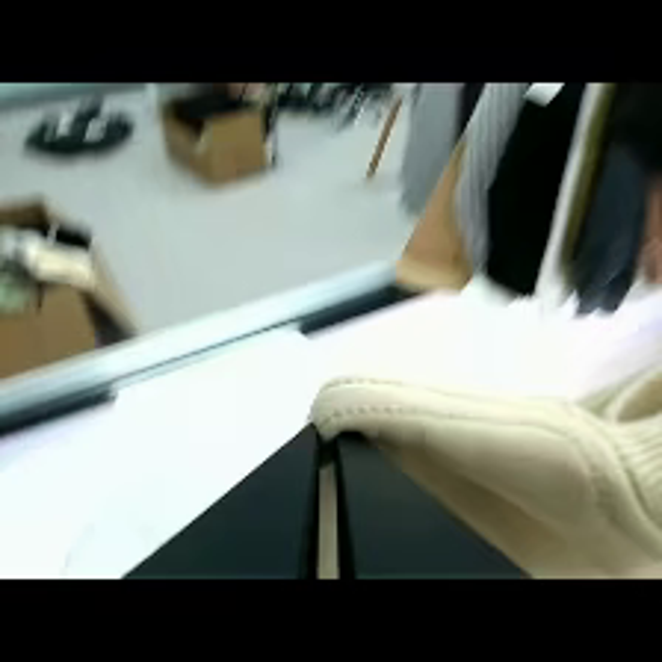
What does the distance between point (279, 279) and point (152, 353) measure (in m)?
0.337

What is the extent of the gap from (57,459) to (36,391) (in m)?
0.107

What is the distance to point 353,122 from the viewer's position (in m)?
1.736

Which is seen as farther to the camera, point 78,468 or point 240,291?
point 240,291

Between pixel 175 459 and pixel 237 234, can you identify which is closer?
pixel 175 459

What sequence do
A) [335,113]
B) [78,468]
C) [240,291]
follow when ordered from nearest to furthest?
[78,468] → [240,291] → [335,113]

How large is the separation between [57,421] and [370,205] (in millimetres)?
787

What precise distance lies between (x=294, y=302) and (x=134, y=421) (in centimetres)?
29.2

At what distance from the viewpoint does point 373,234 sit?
131.8 centimetres

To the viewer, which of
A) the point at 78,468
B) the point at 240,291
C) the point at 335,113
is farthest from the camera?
the point at 335,113

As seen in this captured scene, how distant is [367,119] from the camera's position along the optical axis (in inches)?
68.47

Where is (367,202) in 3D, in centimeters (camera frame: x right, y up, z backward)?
(11.8, 28.0, -141.9)

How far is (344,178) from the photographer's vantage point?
4.939 feet

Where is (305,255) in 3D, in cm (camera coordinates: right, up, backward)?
(-0.5, 15.5, -126.9)

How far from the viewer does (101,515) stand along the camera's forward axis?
0.753m

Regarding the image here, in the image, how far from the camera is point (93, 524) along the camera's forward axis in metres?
0.741

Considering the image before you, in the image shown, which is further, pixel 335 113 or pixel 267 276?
pixel 335 113

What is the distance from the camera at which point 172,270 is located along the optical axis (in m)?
1.231

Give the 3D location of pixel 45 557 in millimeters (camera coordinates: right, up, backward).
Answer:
(-258, -211, -695)

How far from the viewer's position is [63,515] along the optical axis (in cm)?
74.5

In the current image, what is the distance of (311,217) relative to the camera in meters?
1.375

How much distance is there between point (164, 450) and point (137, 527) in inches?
4.66

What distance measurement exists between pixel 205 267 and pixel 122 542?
61.2 centimetres
